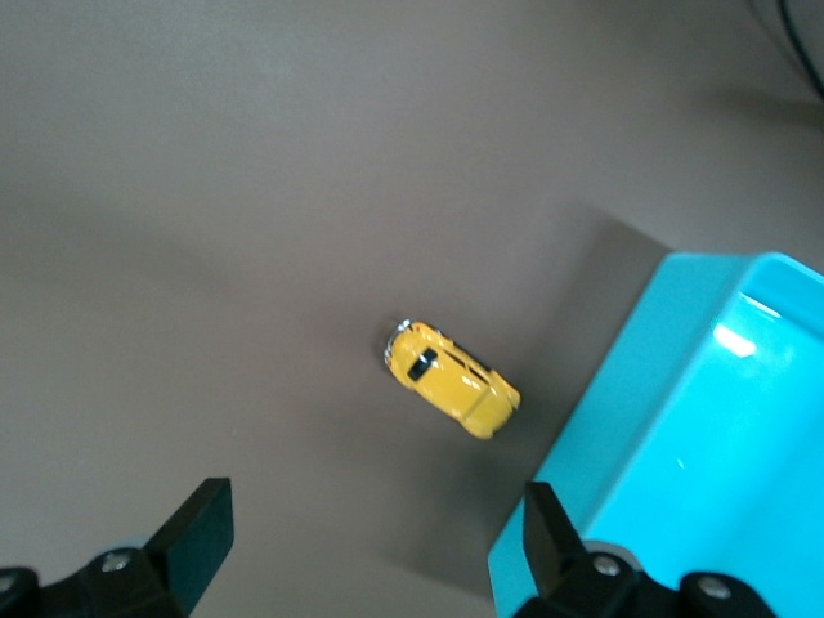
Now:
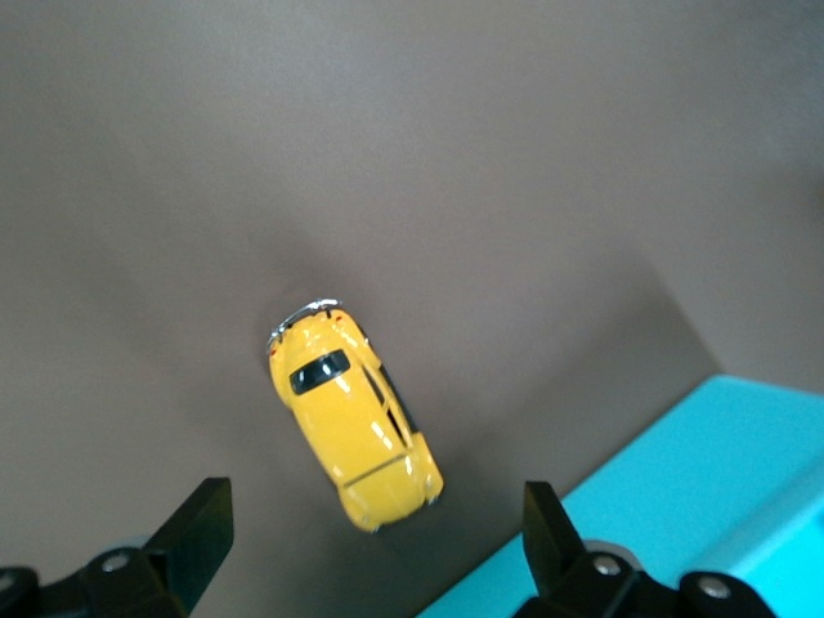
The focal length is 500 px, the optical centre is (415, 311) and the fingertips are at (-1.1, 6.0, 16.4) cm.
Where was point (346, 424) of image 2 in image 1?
[449, 384]
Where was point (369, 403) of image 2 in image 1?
[456, 368]
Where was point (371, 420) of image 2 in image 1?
[461, 376]
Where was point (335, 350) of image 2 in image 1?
[425, 349]
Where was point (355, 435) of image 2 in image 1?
[457, 388]
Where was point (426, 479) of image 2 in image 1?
[508, 395]
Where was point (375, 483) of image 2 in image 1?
[480, 410]
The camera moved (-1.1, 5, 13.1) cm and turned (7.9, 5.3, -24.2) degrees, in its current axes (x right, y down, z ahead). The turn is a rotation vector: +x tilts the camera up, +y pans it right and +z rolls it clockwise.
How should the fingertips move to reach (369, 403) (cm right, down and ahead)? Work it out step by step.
In image 1: (456, 368)
Lens distortion: small
Without the rotation = (456, 368) rotated by (-7.9, -5.3, 24.2) degrees = (369, 440)
Shift in y = 440 - 403 = 37 px
Pixels from centre = 440 - 311 = 129 px
Depth = (focal length * move down - pixels from centre * move ahead) / shift = (500 * 5 - 129 * 13.1) / 37 = (2500 - 1689.9) / 37 = 810.1 / 37 = 21.9 cm
Right of the camera = (x - centre x) * depth / focal length = (369 - 415) * 21.9 / 500 = -2.0 cm
Down from the camera = (y - centre y) * depth / focal length = (403 - 311) * 21.9 / 500 = 4.0 cm
From the fingertips = (right, down, depth) - fingertips = (-2.0, 4.0, 21.9) - (-1.1, 6.0, 16.4) = (-0.9, -2.0, 5.5) cm
Between the fingers? no
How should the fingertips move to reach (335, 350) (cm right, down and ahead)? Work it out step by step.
In image 1: (425, 349)
Lens distortion: small
Without the rotation = (425, 349) rotated by (-7.9, -5.3, 24.2) degrees = (348, 409)
Shift in y = 409 - 350 = 59 px
Pixels from centre = 409 - 311 = 98 px
Depth = (focal length * move down - pixels from centre * move ahead) / shift = (500 * 5 - 98 * 13.1) / 59 = (2500 - 1283.8) / 59 = 1216.2 / 59 = 20.6 cm
Right of the camera = (x - centre x) * depth / focal length = (335 - 415) * 20.6 / 500 = -3.3 cm
Down from the camera = (y - centre y) * depth / focal length = (350 - 311) * 20.6 / 500 = 1.6 cm
From the fingertips = (right, down, depth) - fingertips = (-3.3, 1.6, 20.6) - (-1.1, 6.0, 16.4) = (-2.2, -4.4, 4.2) cm
Between the fingers? no
